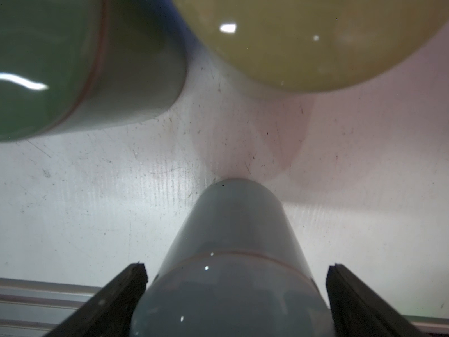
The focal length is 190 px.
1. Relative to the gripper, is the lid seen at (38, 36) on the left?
yes
